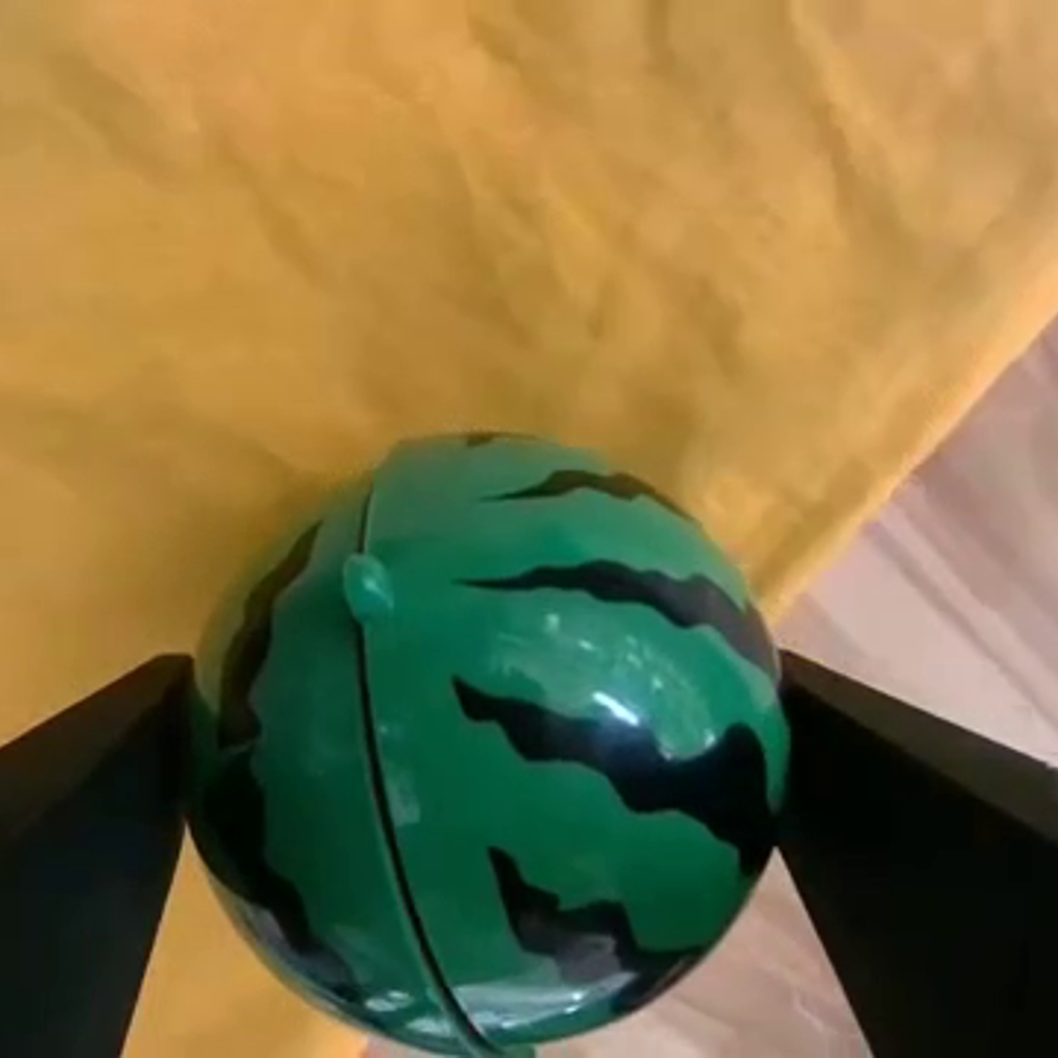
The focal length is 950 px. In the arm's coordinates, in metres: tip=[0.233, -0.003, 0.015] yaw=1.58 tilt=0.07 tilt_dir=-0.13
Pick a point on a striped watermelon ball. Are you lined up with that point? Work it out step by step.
Striped watermelon ball: pixel (483, 733)
Where the gripper would land: (484, 692)
Error right in the image ≈ -0.003 m
Error up in the image ≈ 0.016 m, after correcting for the viewing angle (in raw pixels, the point is below the landing spot)
Image right, in the arm's axes = (cos(yaw), sin(yaw)) = (cos(1.58), sin(1.58)) = (-0.009, 1.000)
Image up, in the arm's axes = (-sin(yaw), cos(yaw)) = (-1.000, -0.009)
Move = error right × image right + error up × image up = -0.003 × (-0.009, 1.000) + 0.016 × (-1.000, -0.009) = (-0.016, -0.003) m
Target = tip + move = (0.233, -0.003) + (-0.016, -0.003) = (0.217, -0.006) m
Length of the move = √((-0.016)² + (-0.003)²) = 0.016 m
Lined up (within 0.02 m)? 0.016 < 0.02, so yes
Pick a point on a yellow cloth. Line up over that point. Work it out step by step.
Yellow cloth: pixel (312, 265)
Where the gripper would land: (484, 692)
Error right in the image ≈ -0.021 m
Error up in the image ≈ 0.044 m
Image right, in the arm's axes = (cos(yaw), sin(yaw)) = (cos(1.58), sin(1.58)) = (-0.009, 1.000)
Image up, in the arm's axes = (-sin(yaw), cos(yaw)) = (-1.000, -0.009)
Move = error right × image right + error up × image up = -0.021 × (-0.009, 1.000) + 0.044 × (-1.000, -0.009) = (-0.044, -0.021) m
Target = tip + move = (0.233, -0.003) + (-0.044, -0.021) = (0.189, -0.024) m
Length of the move = √((-0.044)² + (-0.021)²) = 0.049 m
Lined up before moving (within 0.02 m)? 0.049 ≥ 0.02, so no
